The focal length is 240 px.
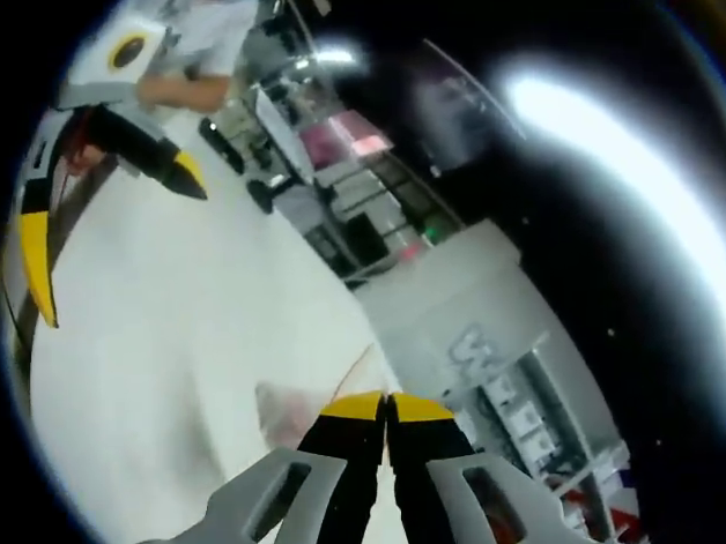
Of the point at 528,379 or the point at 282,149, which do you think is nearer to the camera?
the point at 282,149

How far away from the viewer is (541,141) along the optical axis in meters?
1.587

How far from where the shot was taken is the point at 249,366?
239mm

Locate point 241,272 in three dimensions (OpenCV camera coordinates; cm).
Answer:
(-17.9, -0.1, 32.8)

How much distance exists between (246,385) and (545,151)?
2.620m

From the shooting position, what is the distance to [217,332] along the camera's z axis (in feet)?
0.727

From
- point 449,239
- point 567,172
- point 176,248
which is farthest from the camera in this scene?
point 449,239

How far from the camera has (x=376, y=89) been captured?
0.627m

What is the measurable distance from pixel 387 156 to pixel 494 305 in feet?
11.934

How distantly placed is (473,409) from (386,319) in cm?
145.1

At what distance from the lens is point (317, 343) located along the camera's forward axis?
46.6cm

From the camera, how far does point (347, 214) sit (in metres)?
4.272

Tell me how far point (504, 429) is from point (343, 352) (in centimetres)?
250.6

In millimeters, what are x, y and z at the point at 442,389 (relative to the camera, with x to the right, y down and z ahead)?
(859, 1297, 2379)

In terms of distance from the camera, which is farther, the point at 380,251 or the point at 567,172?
the point at 380,251

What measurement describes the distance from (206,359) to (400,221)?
3985mm

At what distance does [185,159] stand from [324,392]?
1.234ft

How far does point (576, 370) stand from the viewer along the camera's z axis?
6.410 ft

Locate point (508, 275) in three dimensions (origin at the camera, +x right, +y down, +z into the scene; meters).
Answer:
(1.829, 0.031, 2.725)

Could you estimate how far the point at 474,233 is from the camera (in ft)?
9.751

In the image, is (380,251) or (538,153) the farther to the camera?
(380,251)

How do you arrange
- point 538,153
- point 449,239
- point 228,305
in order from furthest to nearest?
1. point 449,239
2. point 538,153
3. point 228,305

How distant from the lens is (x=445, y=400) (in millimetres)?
2267
